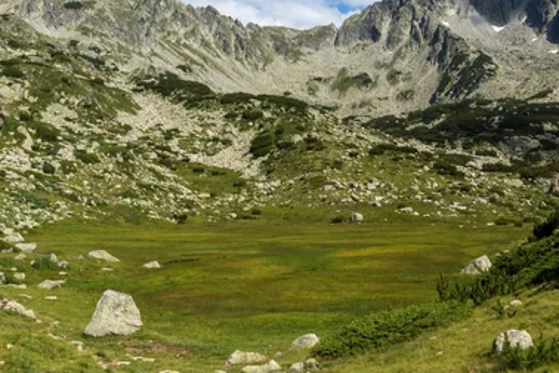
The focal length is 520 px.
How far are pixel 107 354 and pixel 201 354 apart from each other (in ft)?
16.7

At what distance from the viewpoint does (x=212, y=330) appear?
36.2 m

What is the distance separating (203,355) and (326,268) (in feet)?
82.4

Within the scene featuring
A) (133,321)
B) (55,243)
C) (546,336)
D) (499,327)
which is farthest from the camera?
(55,243)

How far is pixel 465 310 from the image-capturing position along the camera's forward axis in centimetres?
2694

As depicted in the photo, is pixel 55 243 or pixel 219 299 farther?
pixel 55 243

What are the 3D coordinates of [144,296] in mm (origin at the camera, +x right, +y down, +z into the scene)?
(-11156, 9166, 45144)

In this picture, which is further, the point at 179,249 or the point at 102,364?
the point at 179,249

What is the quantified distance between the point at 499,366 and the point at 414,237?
62238mm

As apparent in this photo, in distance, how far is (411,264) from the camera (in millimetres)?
53155

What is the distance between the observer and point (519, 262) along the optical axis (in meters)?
32.0

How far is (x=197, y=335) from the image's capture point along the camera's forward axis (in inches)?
1399

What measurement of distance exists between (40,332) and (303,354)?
15.6 m

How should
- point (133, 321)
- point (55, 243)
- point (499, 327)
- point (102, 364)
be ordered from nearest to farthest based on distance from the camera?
point (499, 327) < point (102, 364) < point (133, 321) < point (55, 243)

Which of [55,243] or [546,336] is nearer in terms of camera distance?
[546,336]

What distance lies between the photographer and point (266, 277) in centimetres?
5078

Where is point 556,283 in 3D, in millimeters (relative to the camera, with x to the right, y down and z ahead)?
(14028, 4914, 25422)

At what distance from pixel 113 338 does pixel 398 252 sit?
36.7 meters

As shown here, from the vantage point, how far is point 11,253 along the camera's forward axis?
5358 centimetres

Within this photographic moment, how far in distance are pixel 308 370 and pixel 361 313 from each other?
50.4 ft

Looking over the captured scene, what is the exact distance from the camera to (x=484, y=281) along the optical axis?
3105cm

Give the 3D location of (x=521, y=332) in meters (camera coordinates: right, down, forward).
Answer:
(7.93, 4.78, 16.64)

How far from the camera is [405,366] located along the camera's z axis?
1875 cm
